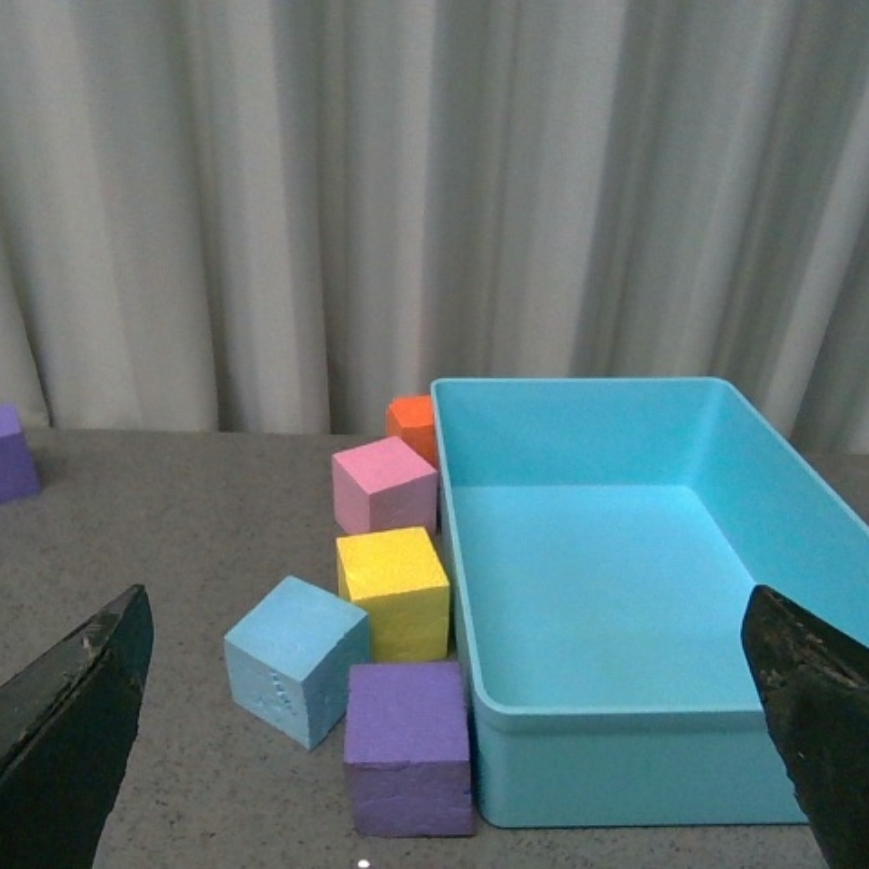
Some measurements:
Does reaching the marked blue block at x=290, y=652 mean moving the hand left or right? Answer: Left, no doubt.
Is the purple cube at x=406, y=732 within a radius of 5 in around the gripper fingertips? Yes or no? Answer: no
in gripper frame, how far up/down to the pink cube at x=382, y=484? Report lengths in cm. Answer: Move the gripper 21.8 cm down.
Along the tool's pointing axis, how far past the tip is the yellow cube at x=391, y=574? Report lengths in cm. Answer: 26.6 cm or so.
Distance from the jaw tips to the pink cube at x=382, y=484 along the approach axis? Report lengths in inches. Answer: About 14.3 in.
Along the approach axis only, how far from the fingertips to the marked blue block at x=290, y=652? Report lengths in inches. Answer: 8.2 in from the fingertips.
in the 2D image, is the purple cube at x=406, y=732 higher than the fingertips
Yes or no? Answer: No.
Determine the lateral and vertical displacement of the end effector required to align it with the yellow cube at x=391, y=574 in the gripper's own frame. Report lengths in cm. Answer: Shift 0.2 cm right and 22.0 cm down.
